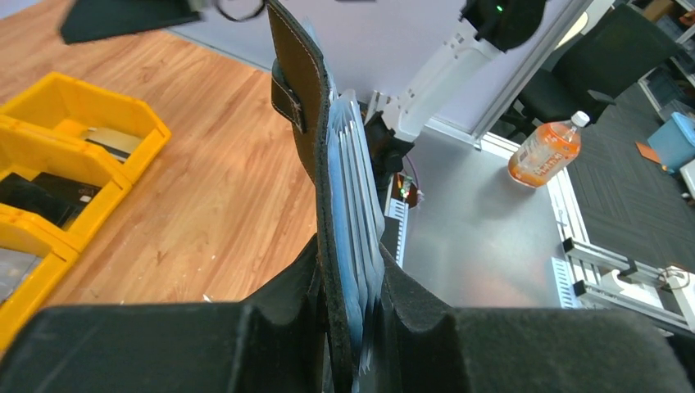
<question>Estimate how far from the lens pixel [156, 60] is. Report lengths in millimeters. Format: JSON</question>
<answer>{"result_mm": 731}</answer>
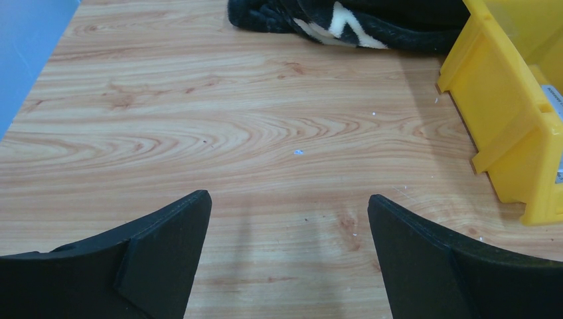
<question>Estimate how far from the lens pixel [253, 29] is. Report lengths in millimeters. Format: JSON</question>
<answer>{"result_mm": 338}</answer>
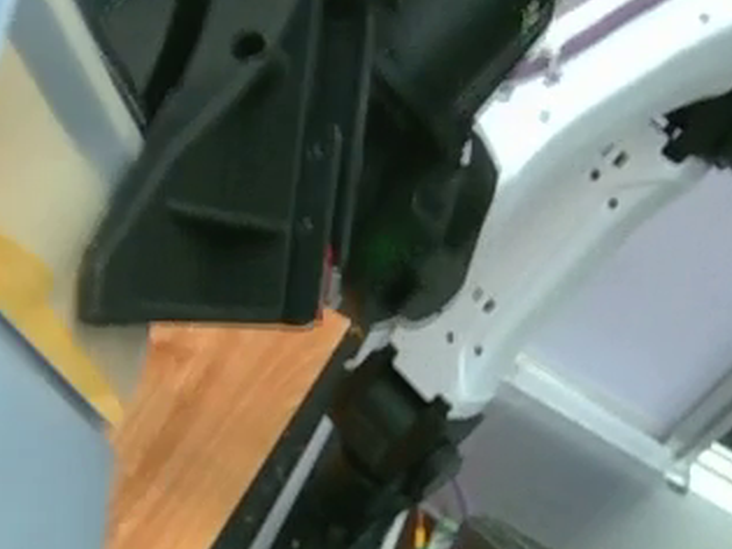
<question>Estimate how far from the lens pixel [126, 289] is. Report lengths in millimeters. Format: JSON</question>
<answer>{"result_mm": 189}</answer>
